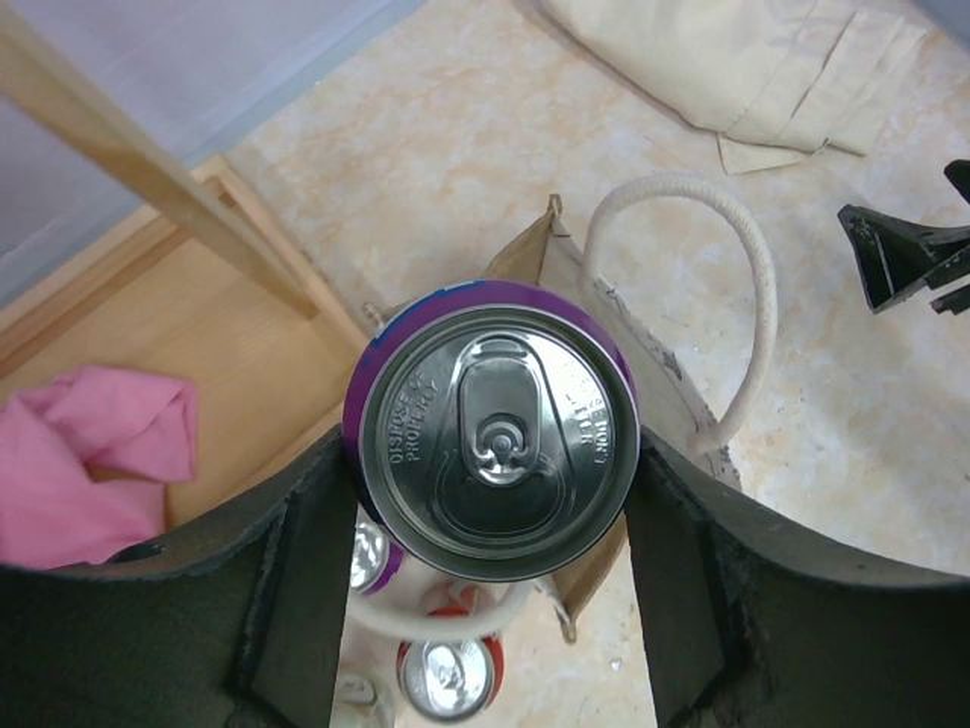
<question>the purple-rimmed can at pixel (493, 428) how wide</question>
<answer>about 5.7 cm</answer>
